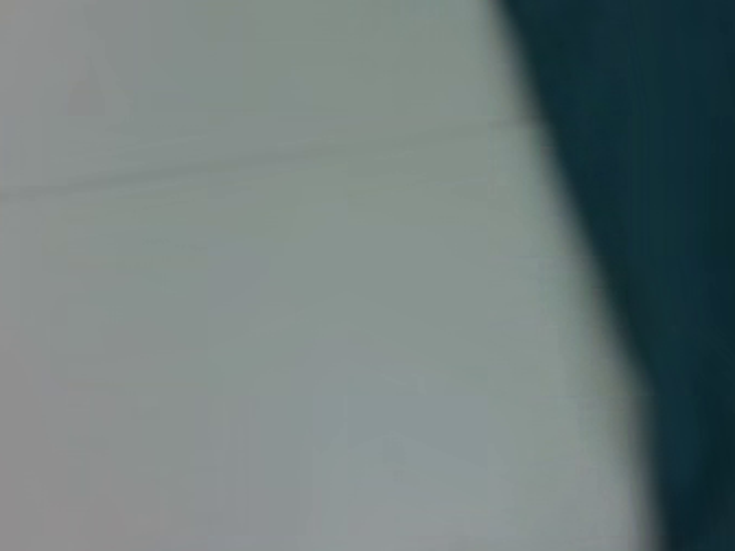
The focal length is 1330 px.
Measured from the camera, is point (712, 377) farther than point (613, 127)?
Nope

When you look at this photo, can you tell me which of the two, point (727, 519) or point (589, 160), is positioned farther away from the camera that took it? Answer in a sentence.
My answer is point (589, 160).

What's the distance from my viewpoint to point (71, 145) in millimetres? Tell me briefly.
Maybe 365 millimeters.

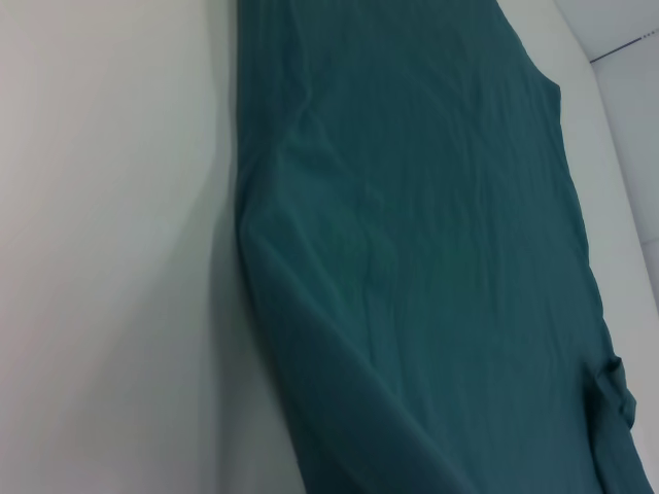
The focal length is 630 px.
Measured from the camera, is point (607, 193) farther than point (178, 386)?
Yep

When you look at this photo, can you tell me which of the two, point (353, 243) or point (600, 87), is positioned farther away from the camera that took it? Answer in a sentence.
My answer is point (600, 87).

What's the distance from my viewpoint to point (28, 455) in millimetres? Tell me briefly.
Maybe 156 millimeters.

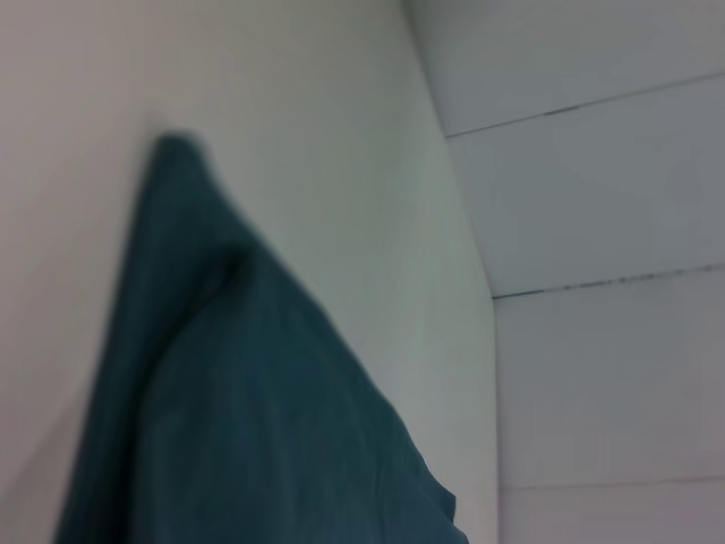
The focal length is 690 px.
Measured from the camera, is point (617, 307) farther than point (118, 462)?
Yep

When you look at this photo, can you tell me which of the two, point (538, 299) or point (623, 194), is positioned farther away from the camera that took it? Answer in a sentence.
My answer is point (538, 299).

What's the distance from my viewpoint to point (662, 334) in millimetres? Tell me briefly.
Maybe 1101 millimeters.

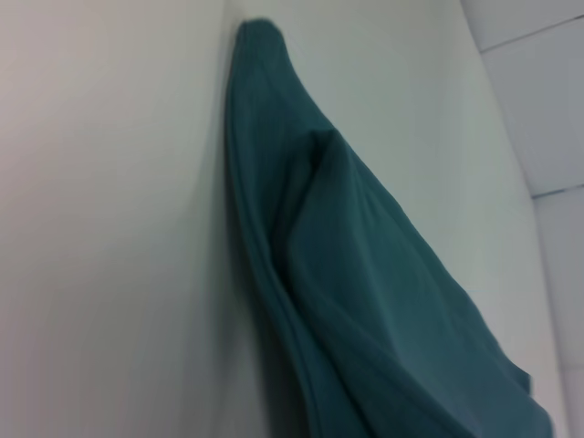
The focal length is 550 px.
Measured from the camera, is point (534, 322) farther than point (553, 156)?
Nope

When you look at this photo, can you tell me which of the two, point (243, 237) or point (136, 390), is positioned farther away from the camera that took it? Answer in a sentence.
My answer is point (243, 237).

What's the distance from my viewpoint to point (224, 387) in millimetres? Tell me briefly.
Maybe 187 millimeters.

